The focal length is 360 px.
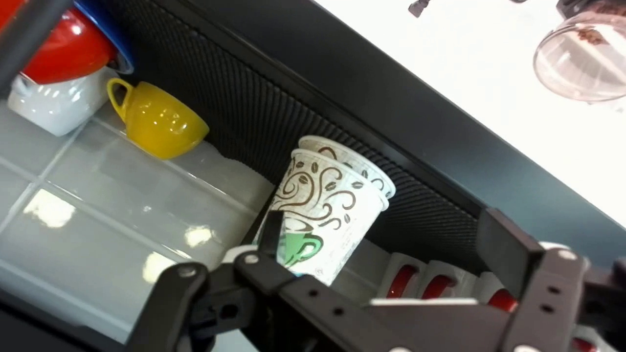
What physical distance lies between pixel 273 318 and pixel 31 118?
442 millimetres

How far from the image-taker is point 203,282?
0.343ft

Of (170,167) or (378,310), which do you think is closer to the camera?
(378,310)

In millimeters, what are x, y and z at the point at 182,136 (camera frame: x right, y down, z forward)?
(-159, -51, 430)

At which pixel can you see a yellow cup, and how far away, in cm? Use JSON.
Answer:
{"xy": [166, 120], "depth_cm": 41.1}

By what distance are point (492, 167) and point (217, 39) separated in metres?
0.188

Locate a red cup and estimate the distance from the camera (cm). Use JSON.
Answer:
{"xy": [71, 48], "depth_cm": 25.3}

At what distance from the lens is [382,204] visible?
26.2 cm

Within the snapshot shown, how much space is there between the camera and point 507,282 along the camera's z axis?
13.6 centimetres

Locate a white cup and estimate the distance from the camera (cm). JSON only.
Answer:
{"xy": [64, 99], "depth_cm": 41.2}

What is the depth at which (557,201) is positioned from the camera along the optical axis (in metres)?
0.237

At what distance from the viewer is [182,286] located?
0.329 feet

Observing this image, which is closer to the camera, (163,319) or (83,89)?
(163,319)

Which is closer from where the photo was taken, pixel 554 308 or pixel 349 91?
pixel 554 308

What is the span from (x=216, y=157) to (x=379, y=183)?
33.7cm

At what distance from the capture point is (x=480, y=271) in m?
0.366

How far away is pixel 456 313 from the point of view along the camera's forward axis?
92 millimetres

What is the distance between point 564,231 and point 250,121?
25.7cm

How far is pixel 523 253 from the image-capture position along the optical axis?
0.127 m

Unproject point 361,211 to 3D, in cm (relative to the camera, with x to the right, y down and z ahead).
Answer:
(3.1, 2.3, 24.1)
